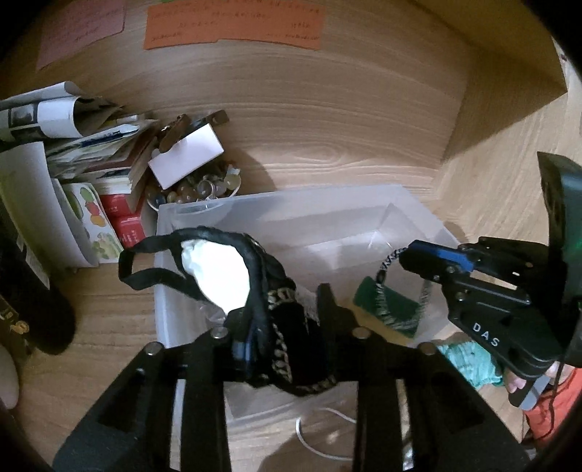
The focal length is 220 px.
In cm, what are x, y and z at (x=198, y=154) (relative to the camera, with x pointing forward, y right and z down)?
(18.5, -8.5, -7.5)

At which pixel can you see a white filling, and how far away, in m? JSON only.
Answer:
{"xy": [218, 272], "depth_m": 0.123}

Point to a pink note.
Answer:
(80, 29)

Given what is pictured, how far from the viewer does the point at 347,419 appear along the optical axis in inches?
4.72

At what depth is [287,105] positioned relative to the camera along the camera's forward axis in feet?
0.798

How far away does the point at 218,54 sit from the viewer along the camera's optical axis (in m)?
0.175

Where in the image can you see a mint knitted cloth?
(469, 362)

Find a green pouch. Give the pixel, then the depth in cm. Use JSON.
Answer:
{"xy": [393, 304], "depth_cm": 16.4}

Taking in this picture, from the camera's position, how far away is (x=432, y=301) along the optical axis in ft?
0.675

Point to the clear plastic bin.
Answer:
[291, 207]

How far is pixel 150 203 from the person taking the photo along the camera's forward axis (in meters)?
0.187

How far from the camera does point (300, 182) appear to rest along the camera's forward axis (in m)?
0.326

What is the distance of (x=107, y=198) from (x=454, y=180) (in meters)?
0.535

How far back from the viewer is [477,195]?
0.988 ft

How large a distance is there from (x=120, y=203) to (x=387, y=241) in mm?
300

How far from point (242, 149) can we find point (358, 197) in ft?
0.513

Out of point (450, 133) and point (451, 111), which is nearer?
point (451, 111)

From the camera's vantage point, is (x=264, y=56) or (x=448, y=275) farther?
(x=264, y=56)

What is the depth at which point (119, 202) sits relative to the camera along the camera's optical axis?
0.153 metres

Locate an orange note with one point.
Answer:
(232,25)

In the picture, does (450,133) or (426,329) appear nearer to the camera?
(426,329)

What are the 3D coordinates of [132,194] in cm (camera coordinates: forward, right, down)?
(16.3, -14.3, -3.7)

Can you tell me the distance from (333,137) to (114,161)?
269 millimetres
